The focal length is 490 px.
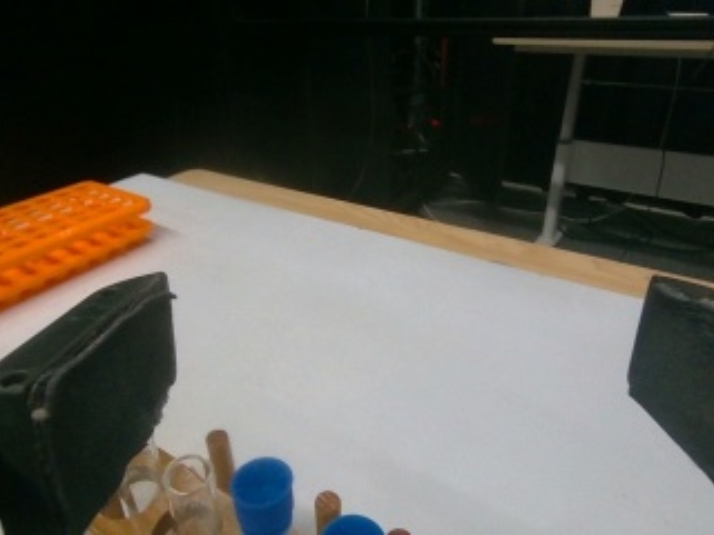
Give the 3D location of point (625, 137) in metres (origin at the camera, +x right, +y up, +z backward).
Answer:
(0.957, 0.465, -1.726)

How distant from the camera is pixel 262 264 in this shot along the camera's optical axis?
0.484m

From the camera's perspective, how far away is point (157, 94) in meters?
1.404

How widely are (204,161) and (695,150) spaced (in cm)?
167.2

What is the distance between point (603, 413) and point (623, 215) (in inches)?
76.65

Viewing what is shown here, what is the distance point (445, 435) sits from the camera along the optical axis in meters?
0.294

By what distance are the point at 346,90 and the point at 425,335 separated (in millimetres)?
1342

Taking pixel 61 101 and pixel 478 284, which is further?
pixel 61 101

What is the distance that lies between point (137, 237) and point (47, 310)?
0.402 feet

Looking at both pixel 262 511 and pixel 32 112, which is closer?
pixel 262 511

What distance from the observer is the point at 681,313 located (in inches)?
3.07

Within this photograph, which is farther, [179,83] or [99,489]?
[179,83]

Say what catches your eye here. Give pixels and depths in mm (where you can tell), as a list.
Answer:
- blue cap (262, 491): 125 mm
- clear glass tube (188, 489)

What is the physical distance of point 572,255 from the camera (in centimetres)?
51.9

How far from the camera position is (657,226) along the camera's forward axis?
189.9 cm

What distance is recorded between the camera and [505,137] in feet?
5.513

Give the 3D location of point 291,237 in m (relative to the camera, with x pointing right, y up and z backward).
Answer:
(-0.072, 0.033, -0.534)

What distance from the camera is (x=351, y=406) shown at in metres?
0.316
